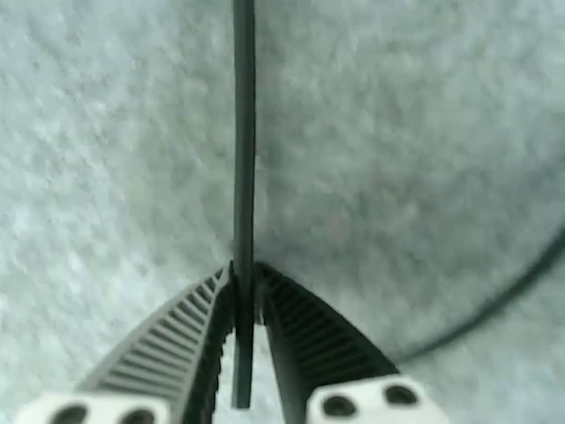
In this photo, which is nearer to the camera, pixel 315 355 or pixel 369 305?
pixel 315 355

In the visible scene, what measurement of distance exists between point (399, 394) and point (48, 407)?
6.3 centimetres

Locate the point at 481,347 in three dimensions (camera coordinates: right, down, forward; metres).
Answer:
(0.058, 0.039, 0.117)

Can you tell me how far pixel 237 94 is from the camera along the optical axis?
106mm

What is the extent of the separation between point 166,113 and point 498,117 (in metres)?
0.089

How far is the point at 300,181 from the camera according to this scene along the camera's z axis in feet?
0.370

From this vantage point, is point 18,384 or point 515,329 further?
point 18,384

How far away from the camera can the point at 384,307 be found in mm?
118

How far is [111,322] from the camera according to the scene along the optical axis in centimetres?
13.5

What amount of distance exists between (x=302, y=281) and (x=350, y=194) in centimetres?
3.0

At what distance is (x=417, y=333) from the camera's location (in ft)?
0.390

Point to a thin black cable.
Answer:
(244, 133)

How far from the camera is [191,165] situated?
0.117m

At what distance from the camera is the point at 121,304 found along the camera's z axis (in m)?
0.133

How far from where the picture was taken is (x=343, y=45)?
102mm

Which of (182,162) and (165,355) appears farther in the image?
(182,162)

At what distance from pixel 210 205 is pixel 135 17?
0.055 m

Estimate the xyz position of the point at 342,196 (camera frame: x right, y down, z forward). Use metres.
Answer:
(0.017, -0.004, 0.112)
